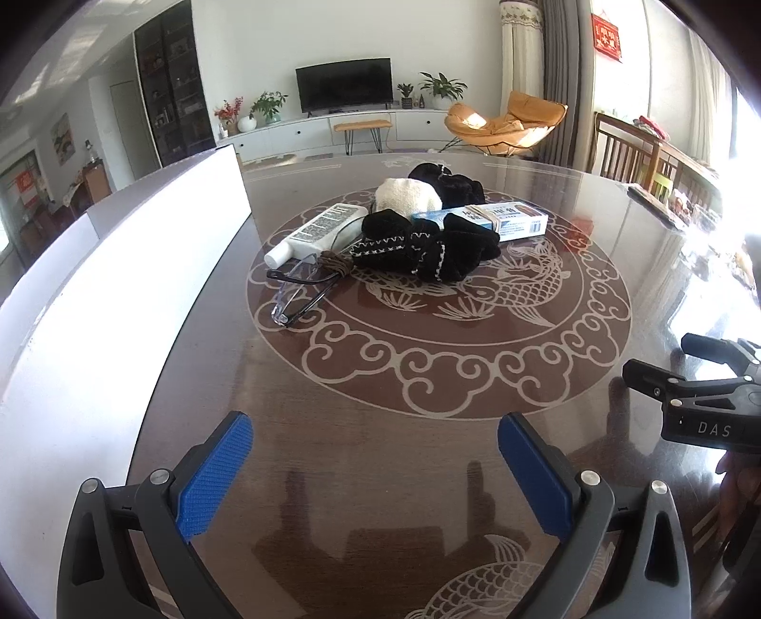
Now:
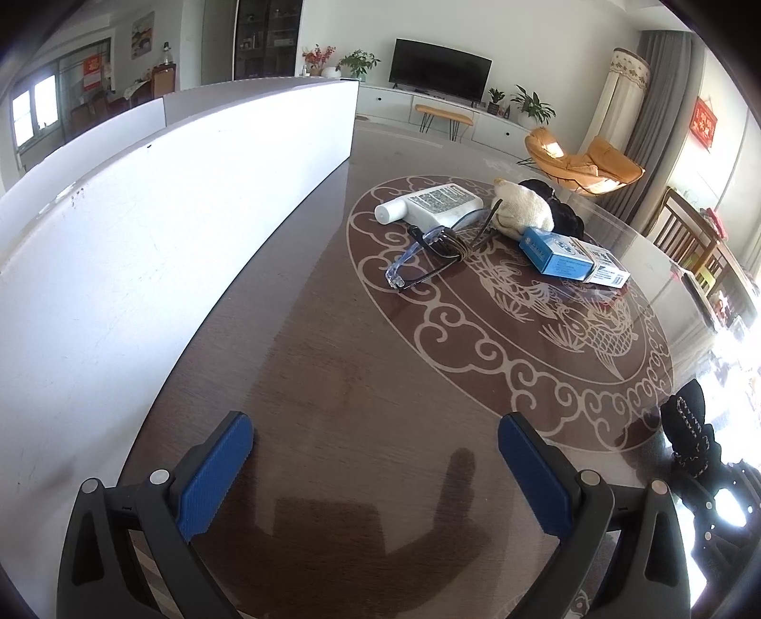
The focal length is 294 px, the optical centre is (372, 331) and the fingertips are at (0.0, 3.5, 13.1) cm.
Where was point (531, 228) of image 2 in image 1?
[415, 215]
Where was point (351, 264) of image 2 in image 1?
[249, 316]
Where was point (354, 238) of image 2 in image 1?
[251, 291]
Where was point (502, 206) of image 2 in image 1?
[379, 208]
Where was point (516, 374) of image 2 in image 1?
[407, 365]
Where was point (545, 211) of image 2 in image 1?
[426, 193]
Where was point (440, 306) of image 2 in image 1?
[325, 327]
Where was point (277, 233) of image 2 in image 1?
[194, 307]
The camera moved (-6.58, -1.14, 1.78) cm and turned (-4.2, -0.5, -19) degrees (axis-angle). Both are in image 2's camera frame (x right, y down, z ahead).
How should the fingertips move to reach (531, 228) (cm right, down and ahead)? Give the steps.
In image 1: (415, 215)
Lens distortion: too large to triangulate
Estimated depth ≈ 21.4 cm
Right of the camera ≈ 13.7 cm
Down from the camera ≈ -8.8 cm
From the fingertips = (right, down, depth) - fingertips = (13.7, -8.8, 21.4) - (0.0, 3.5, 13.1) = (13.7, -12.3, 8.3) cm
Between the fingers? no
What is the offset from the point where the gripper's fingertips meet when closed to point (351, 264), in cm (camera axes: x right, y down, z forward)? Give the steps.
In image 1: (249, 316)
Lens distortion: too large to triangulate
Estimated depth ≈ 18.8 cm
Right of the camera = (x - centre x) · depth / focal length = (351 - 372) · 18.8 / 294 = -1.3 cm
Down from the camera = (y - centre y) · depth / focal length = (264 - 331) · 18.8 / 294 = -4.3 cm
From the fingertips = (right, down, depth) - fingertips = (-1.3, -4.3, 18.8) - (0.0, 3.5, 13.1) = (-1.3, -7.8, 5.7) cm
Between the fingers? no
